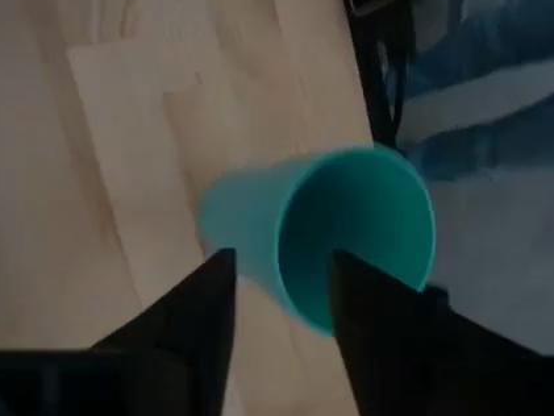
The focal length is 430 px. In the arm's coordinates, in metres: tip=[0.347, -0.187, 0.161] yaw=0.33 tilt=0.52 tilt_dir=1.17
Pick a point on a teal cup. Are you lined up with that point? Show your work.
Teal cup: at (333, 236)
Going straight down, the gripper lands at: (170, 238)
Gap right in the picture ≈ 0.078 m
Gap up in the picture ≈ 0.003 m
Picture right, in the arm's axes = (cos(yaw), sin(yaw)) = (cos(0.33), sin(0.33)) = (0.946, 0.324)
Picture up, in the arm's axes = (-sin(yaw), cos(yaw)) = (-0.324, 0.946)
Move = gap right · picture right + gap up · picture up = 0.078 · (0.946, 0.324) + 0.003 · (-0.324, 0.946) = (0.073, 0.028) m
Target = tip + move = (0.347, -0.187) + (0.073, 0.028) = (0.420, -0.159) m
Length of the move = √(0.073² + 0.028²) = 0.078 m
Lined up (within 0.02 m)? 0.078 ≥ 0.02, so no
